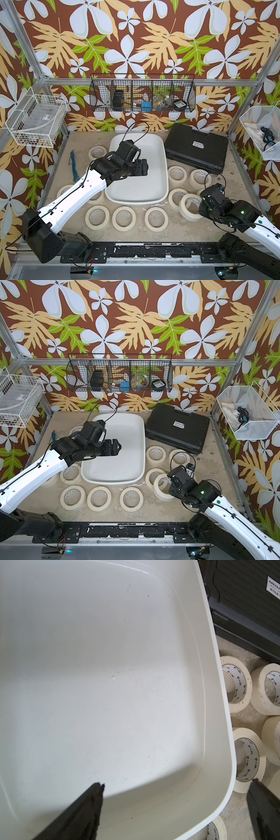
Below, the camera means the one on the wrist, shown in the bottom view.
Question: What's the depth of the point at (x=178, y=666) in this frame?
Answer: Roughly 34.5 centimeters from the viewpoint.

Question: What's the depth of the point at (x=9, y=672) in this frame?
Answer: Roughly 29.5 centimeters from the viewpoint.

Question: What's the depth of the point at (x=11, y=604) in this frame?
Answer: Roughly 31.1 centimeters from the viewpoint.

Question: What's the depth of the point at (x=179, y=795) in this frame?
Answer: Roughly 29.2 centimeters from the viewpoint.

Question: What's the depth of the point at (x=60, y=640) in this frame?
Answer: Roughly 31.8 centimeters from the viewpoint.

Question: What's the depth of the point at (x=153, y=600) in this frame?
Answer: Roughly 35.5 centimeters from the viewpoint.

